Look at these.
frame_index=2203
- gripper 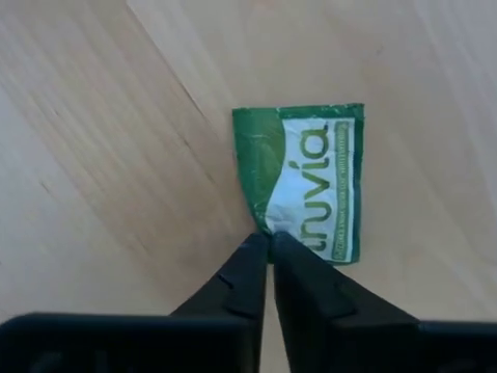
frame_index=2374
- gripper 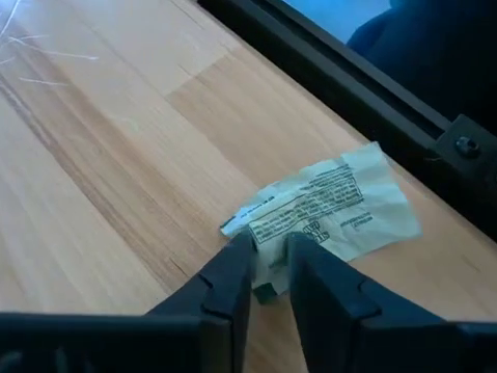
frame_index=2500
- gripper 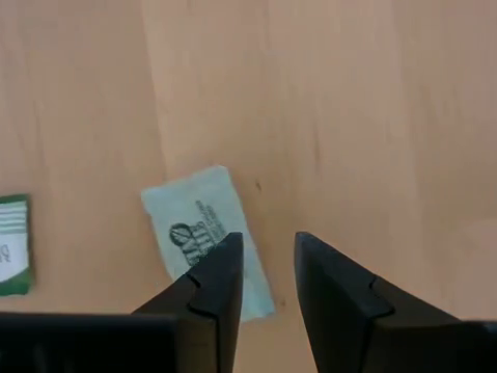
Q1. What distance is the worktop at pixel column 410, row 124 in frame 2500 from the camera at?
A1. 13.6 cm

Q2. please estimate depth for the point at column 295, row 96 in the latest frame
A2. 13.3 cm

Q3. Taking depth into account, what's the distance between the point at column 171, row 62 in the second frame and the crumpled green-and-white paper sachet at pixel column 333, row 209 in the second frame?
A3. 7.6 cm

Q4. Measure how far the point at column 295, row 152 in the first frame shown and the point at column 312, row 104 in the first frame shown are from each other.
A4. 1.5 cm

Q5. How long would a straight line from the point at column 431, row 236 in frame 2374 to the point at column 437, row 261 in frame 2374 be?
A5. 0.8 cm

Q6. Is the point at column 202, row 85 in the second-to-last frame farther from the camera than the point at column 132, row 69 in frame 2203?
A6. Yes

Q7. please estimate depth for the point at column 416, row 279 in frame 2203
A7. 10.9 cm

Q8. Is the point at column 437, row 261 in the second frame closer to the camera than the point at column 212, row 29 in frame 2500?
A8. Yes

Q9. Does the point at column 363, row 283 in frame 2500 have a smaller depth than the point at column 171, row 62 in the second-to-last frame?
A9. Yes

